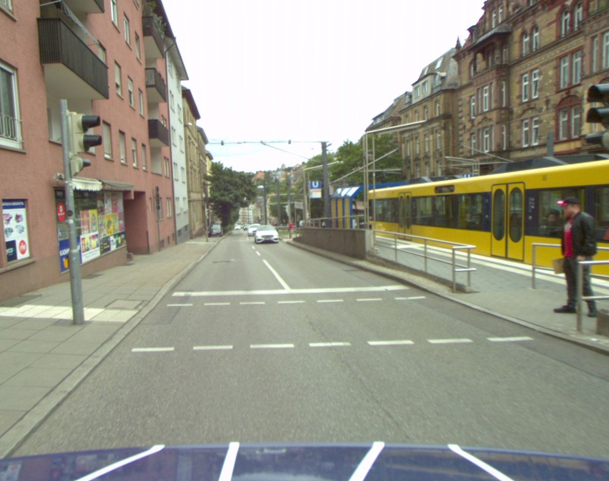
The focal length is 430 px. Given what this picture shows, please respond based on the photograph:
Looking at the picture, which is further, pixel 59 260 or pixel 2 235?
pixel 59 260

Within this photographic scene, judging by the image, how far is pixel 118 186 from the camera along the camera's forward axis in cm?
1402

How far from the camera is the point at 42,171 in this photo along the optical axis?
9.03m

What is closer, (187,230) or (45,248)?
(45,248)

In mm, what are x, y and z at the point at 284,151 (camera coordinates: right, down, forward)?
(-1178, -4464, 21498)

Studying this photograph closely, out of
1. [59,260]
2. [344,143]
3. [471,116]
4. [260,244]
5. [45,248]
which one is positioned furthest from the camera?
[344,143]

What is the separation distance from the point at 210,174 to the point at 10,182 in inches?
2813

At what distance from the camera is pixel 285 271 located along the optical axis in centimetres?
1455

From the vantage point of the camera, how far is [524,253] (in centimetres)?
1232

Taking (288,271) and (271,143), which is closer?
(288,271)

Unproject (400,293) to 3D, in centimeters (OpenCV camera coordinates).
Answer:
(201, 119, 1007)

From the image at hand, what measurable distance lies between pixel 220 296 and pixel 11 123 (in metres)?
5.86

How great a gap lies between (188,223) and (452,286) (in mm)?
31485

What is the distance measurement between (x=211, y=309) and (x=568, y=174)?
8.56m

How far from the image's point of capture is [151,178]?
21954 mm

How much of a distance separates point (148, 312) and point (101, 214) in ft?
23.1

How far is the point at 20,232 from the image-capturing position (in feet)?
26.6

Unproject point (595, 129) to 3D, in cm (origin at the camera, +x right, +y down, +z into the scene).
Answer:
(357, -141, 604)

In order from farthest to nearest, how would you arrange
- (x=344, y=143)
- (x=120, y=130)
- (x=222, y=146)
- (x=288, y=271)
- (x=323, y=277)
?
(x=344, y=143), (x=222, y=146), (x=120, y=130), (x=288, y=271), (x=323, y=277)

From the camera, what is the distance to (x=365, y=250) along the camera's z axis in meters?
15.2

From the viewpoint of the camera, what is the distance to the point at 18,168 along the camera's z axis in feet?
26.2

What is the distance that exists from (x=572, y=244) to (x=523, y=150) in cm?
3569

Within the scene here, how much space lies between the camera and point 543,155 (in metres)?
36.4
